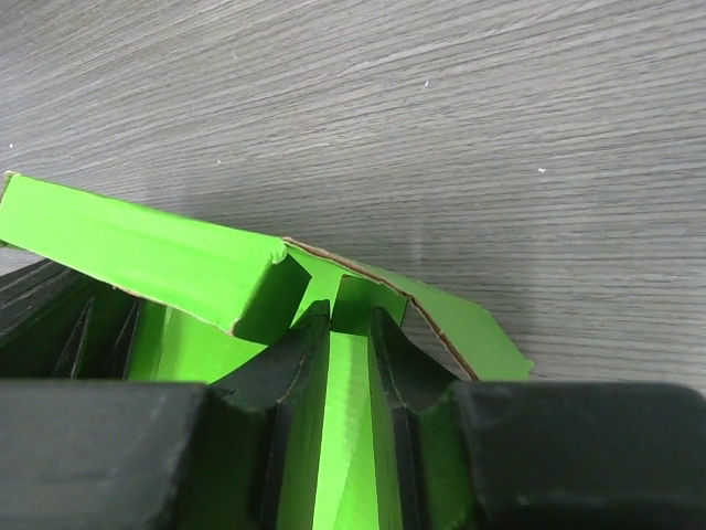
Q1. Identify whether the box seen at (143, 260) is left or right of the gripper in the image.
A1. left

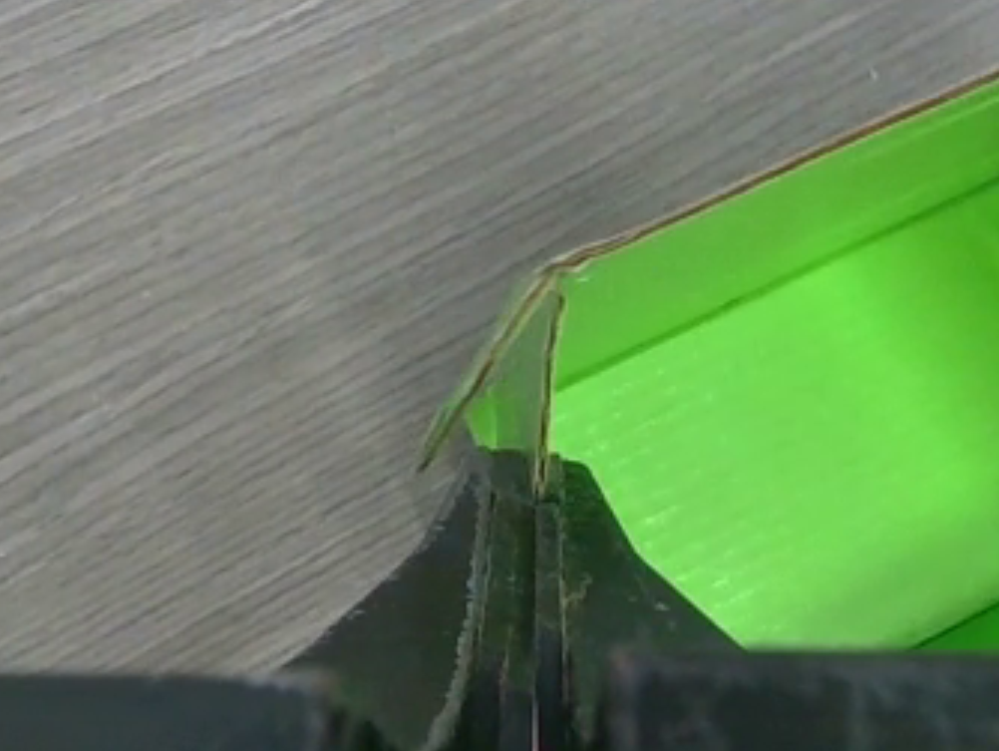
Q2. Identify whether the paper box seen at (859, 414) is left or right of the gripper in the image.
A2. right

